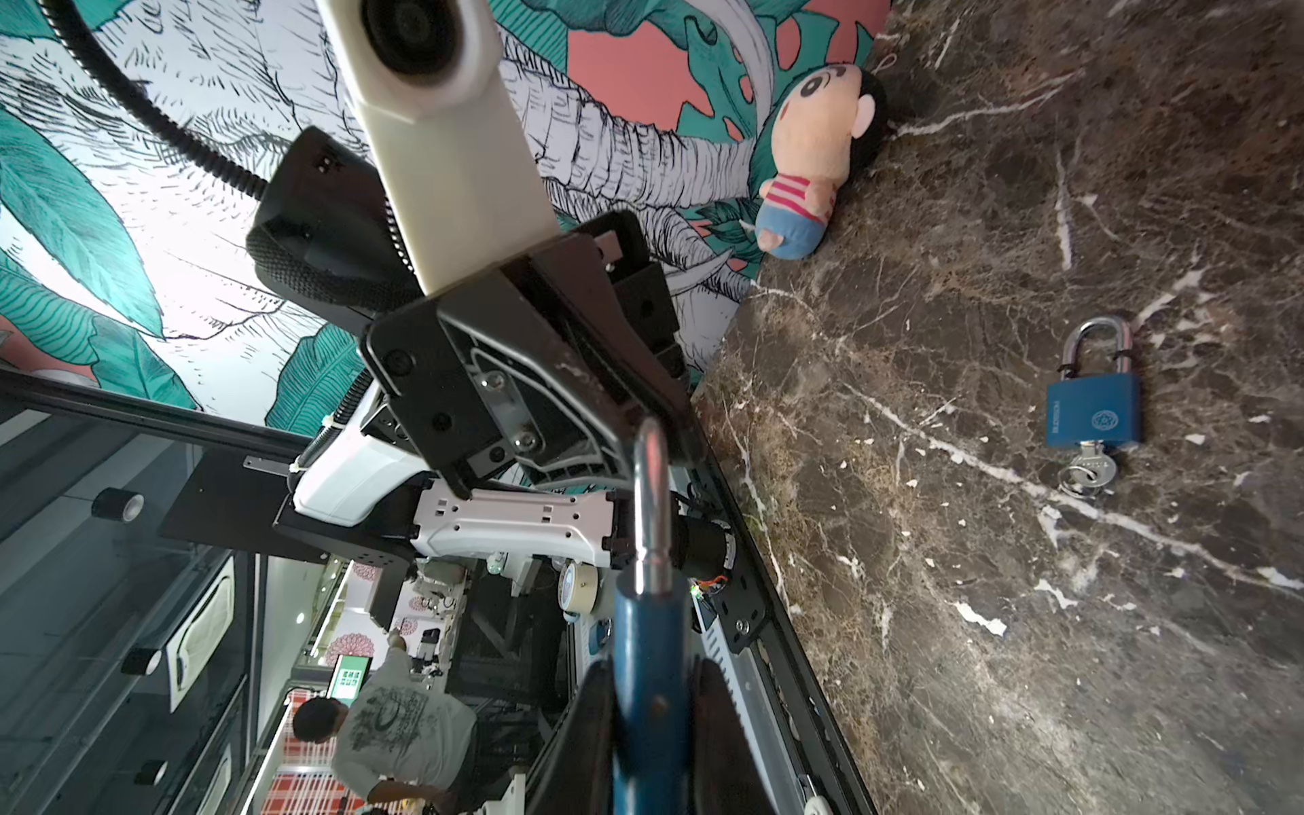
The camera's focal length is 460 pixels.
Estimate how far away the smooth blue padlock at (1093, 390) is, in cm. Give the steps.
Actual span ≈ 7.2 cm
Opposite edges: (1093, 317), (1093, 441)
Span in pixels = 441 - 317 = 124 px
Distance from the camera = focal length × actual span / span in pixels = 460 × 7.2 / 124 = 26.7 cm
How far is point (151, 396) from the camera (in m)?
0.643
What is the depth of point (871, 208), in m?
0.458
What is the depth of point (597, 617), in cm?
84.4
